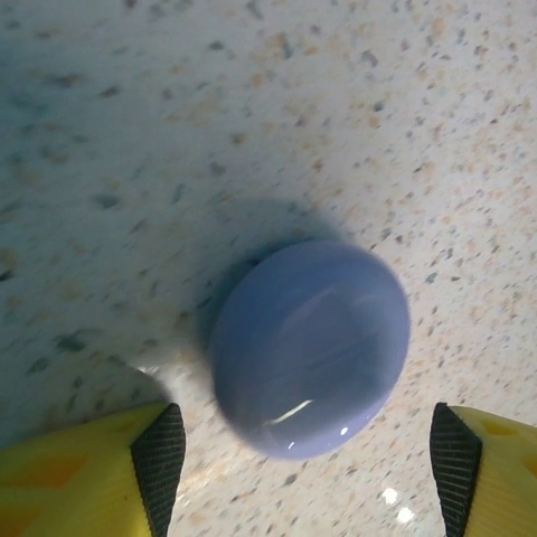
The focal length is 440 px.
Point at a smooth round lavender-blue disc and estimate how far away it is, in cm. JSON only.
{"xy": [312, 330], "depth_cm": 8.3}
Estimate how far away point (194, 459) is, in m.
0.101
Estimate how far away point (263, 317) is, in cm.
8.1
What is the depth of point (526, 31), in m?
0.124
